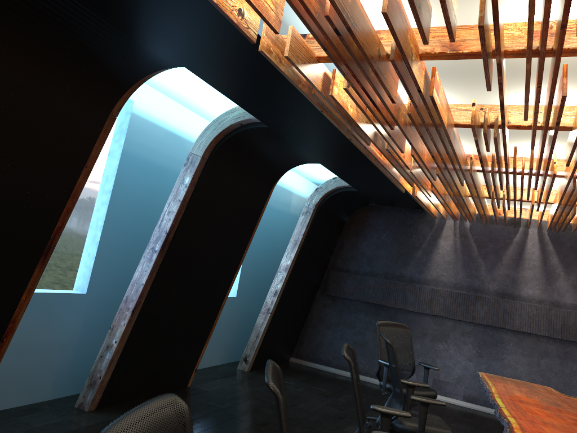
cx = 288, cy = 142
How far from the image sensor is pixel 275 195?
30.9ft

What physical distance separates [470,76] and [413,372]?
3.87 m

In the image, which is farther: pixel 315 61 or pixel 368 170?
pixel 368 170

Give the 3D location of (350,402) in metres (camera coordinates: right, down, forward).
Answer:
(0.86, 3.65, 6.92)

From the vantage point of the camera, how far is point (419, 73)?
10.2 feet

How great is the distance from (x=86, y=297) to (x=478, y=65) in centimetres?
463

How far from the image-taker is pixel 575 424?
413 cm

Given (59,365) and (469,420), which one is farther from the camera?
(469,420)

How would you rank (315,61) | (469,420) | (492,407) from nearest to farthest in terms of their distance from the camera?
(315,61) < (469,420) < (492,407)

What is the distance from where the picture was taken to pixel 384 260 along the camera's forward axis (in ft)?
29.5

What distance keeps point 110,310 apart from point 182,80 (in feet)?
9.13

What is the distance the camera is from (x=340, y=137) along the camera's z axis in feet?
16.5

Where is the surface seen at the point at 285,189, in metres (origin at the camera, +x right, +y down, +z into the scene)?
(-0.05, 0.93, 9.83)

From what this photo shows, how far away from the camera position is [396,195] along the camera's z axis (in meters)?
7.86

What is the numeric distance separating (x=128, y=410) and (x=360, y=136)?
3707 millimetres

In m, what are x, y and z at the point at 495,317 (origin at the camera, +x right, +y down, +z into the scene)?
(3.36, 2.84, 8.01)

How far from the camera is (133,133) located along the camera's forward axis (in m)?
5.93

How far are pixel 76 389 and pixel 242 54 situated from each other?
4281 millimetres

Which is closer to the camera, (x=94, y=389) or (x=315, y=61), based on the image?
(x=315, y=61)

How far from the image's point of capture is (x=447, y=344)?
820 centimetres

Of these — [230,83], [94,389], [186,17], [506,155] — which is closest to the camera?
[186,17]

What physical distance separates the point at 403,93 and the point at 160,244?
2926mm

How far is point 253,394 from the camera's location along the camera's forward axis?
255 inches
